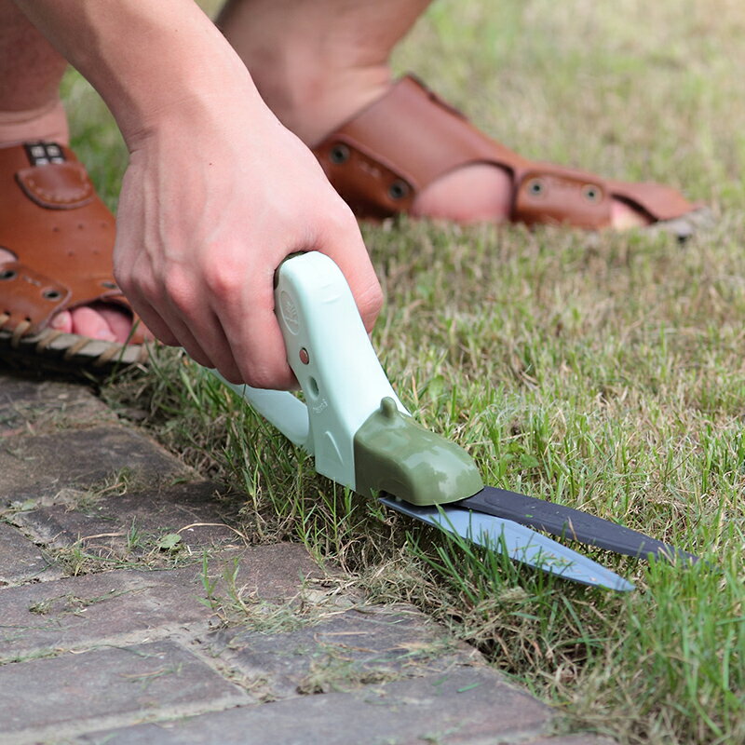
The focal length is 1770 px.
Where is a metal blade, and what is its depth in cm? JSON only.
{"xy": [513, 543], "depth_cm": 92.0}
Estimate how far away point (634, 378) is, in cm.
122.1
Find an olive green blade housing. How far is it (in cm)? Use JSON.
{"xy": [411, 460], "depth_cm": 94.8}
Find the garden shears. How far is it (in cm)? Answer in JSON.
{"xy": [408, 449], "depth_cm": 95.5}
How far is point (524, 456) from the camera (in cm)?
106.6
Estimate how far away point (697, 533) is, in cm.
96.8
